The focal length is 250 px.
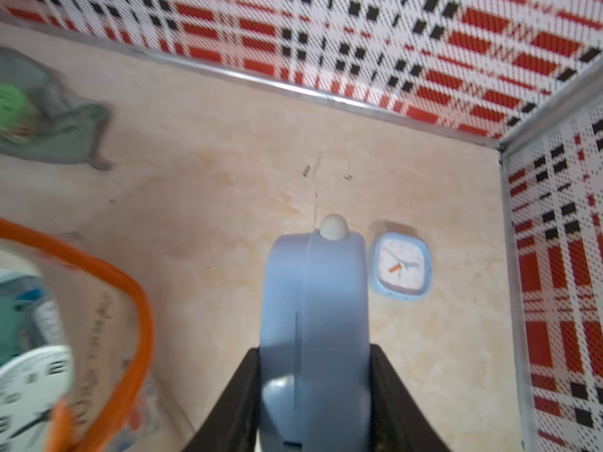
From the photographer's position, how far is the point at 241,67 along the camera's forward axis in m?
0.55

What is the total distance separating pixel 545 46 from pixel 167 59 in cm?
67.7

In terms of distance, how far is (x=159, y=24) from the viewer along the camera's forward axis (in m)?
0.50

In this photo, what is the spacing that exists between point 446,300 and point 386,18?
1.445 feet

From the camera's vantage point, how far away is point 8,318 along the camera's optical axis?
0.28 metres

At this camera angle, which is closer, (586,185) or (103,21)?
(586,185)

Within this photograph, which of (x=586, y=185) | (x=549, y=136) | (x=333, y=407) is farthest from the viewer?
(x=549, y=136)

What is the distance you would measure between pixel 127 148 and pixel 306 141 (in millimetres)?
313

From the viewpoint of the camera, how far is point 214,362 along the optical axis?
0.35 m

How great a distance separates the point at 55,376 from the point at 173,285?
160mm

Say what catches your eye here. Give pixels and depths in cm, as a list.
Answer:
- light blue alarm clock (315, 293): 9.2 cm
- smaller blue clock (403, 266): 38.9 cm

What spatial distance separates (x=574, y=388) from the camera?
0.36 meters

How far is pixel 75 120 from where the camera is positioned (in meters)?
0.43

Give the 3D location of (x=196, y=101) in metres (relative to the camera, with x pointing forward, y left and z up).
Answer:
(0.488, 0.200, 0.223)

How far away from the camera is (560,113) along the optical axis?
0.44 m

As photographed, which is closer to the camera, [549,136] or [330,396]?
[330,396]

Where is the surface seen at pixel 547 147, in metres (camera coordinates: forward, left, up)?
(0.472, -0.472, 0.140)

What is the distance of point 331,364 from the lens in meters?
0.09
